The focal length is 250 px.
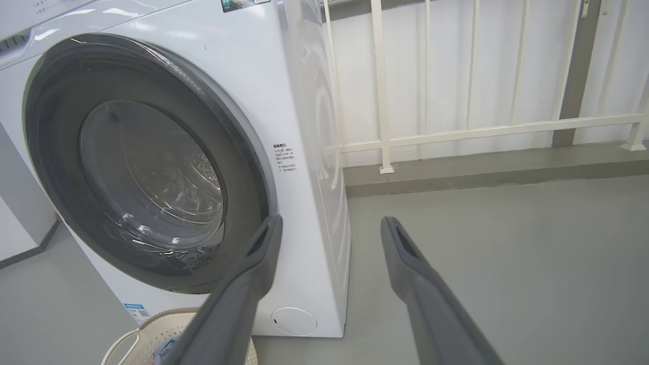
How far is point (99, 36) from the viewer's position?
1.134 feet

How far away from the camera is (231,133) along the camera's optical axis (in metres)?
0.348

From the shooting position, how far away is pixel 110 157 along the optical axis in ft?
1.624

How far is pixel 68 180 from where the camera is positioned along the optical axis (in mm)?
471

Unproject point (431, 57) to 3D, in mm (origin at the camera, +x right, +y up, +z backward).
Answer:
(451, 516, -1050)

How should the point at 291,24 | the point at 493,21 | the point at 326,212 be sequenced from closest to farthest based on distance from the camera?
1. the point at 291,24
2. the point at 326,212
3. the point at 493,21

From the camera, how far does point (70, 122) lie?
422 millimetres

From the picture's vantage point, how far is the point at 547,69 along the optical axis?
39.40 inches

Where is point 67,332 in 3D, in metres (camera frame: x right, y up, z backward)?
(-0.798, -0.475, -0.747)

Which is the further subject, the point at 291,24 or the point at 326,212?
the point at 326,212

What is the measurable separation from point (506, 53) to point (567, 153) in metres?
0.533

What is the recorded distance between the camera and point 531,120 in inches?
43.10

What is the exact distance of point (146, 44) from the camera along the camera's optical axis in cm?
35.0

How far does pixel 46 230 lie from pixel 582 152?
2646 mm

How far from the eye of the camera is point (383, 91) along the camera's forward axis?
3.544 feet

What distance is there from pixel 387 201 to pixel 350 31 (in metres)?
0.729

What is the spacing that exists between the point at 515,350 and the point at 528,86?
1026 mm

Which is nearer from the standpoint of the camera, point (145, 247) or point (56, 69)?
point (56, 69)

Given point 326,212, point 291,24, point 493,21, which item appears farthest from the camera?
point 493,21

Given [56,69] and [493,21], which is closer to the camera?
[56,69]

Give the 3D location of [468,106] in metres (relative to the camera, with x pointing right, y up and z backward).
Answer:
(0.631, 0.324, -1.096)

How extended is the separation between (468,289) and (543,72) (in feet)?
3.159

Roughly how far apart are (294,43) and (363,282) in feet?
2.095
